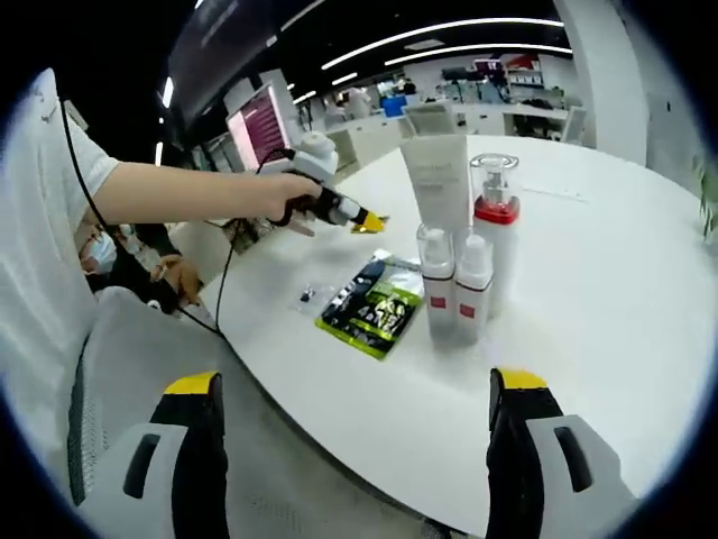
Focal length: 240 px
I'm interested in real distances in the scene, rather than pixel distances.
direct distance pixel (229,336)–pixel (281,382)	155 mm.
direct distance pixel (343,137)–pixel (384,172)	2995 mm.
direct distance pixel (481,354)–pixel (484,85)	3760 mm.
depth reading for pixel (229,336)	349 mm.
